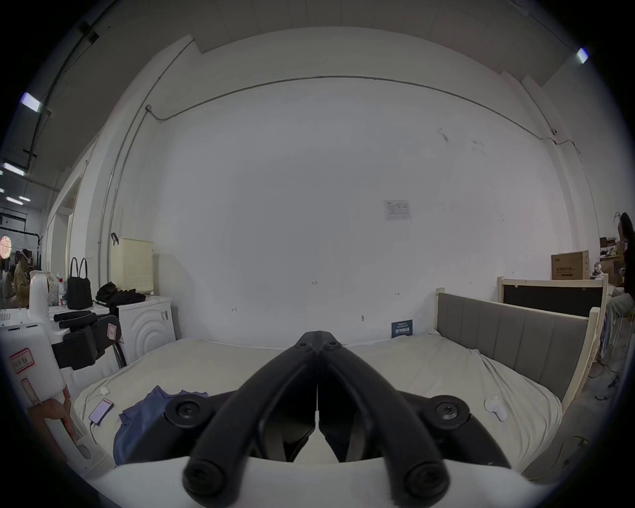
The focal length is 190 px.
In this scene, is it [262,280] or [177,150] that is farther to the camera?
[177,150]

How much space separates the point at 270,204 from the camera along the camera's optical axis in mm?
1410

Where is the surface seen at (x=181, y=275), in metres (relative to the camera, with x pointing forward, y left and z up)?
(1.400, 1.227, -0.190)

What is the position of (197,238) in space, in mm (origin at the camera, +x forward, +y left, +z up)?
(1418, 1040, 138)

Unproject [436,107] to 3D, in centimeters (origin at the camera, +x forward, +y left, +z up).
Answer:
(146.1, -139.9, 171.9)

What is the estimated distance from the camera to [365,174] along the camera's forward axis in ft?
4.620

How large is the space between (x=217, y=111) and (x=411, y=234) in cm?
242.0

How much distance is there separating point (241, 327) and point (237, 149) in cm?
156.4

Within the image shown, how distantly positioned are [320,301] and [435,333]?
2.924 ft

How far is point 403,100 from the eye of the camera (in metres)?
1.477

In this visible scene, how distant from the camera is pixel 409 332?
1273 millimetres

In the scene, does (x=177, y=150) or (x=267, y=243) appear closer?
(x=267, y=243)

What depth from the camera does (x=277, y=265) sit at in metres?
1.362

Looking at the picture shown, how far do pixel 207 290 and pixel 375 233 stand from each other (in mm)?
1419

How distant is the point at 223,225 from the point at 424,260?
1645 millimetres

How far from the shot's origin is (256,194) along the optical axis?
142.4cm

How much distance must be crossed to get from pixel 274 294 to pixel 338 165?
113.7 centimetres

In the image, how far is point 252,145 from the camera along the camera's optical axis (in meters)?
1.473

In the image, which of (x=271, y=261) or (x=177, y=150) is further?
(x=177, y=150)

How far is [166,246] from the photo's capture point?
1.435 m

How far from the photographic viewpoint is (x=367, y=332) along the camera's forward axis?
1290mm
